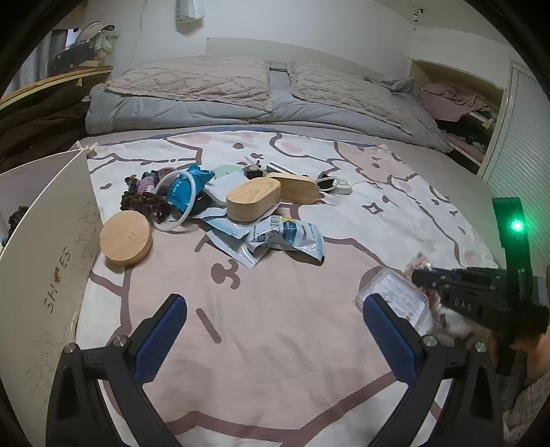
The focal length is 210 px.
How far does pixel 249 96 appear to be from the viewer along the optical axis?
675 mm

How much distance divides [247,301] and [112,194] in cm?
30.1

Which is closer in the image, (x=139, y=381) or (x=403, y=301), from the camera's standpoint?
(x=139, y=381)

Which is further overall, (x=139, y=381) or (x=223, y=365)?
(x=223, y=365)

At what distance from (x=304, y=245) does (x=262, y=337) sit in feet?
0.36

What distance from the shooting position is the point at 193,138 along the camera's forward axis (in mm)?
434

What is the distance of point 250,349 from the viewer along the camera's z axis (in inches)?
5.89

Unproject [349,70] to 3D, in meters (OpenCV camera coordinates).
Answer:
(0.477, -1.032, 0.953)

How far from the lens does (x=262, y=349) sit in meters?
0.15

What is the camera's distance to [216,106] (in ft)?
2.12

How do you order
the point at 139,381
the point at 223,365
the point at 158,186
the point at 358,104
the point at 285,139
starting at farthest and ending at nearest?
the point at 358,104, the point at 285,139, the point at 158,186, the point at 223,365, the point at 139,381

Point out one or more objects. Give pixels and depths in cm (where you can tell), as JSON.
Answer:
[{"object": "clear box", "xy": [395, 292]}, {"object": "slatted door", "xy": [529, 192]}, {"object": "white cardboard box", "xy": [45, 248]}, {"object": "bag", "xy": [417, 263], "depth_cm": 23.2}, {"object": "white ring", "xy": [175, 203]}, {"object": "grey quilt", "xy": [240, 102], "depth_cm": 66.9}]

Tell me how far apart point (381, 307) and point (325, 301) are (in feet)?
0.34

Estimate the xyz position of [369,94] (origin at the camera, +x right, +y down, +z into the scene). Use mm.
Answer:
(481, -705, 795)

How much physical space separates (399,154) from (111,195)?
887mm

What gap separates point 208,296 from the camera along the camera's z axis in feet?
0.59

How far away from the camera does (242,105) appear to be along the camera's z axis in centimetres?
67.2

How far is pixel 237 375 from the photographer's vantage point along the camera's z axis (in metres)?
0.13
